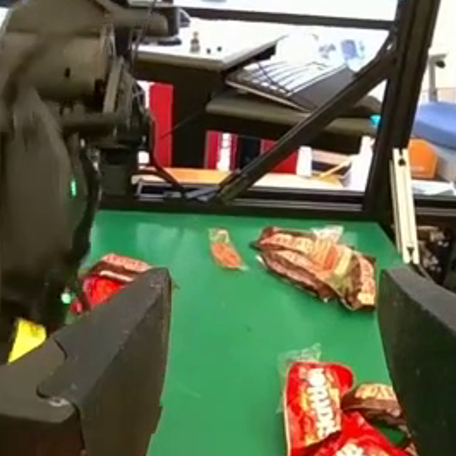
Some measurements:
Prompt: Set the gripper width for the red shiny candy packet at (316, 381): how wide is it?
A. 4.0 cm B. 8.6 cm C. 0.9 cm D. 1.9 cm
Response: A

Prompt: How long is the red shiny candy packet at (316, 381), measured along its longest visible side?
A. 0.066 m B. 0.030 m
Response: A

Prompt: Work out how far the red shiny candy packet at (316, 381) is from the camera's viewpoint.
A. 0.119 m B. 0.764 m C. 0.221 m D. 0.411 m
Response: D

